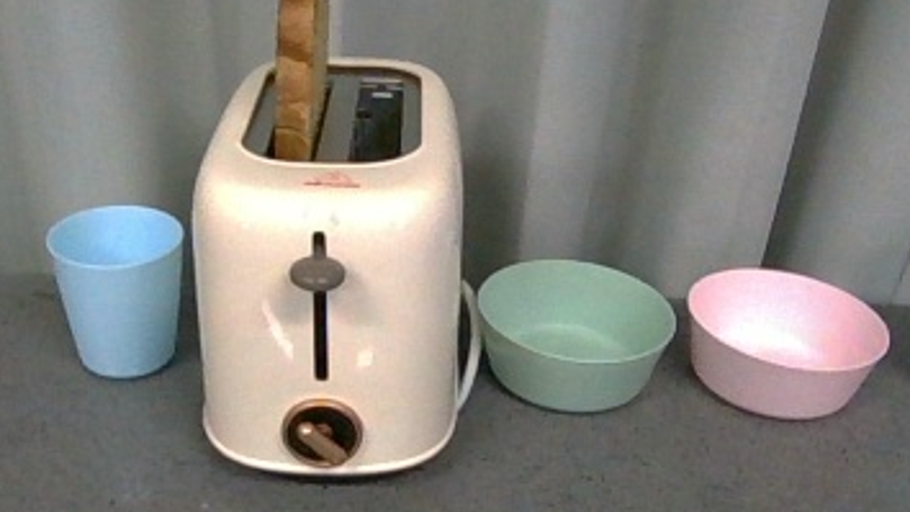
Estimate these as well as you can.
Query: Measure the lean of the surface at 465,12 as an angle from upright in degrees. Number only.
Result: 0
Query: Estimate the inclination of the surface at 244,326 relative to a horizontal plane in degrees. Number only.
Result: 89
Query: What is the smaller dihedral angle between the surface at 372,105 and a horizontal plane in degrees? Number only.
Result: 3
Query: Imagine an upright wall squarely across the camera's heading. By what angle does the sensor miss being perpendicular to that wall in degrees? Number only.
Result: 64
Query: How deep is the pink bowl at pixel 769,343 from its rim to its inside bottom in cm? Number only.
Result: 4
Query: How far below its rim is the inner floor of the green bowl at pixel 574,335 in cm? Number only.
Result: 4
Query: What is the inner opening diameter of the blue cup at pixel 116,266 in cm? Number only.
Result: 8
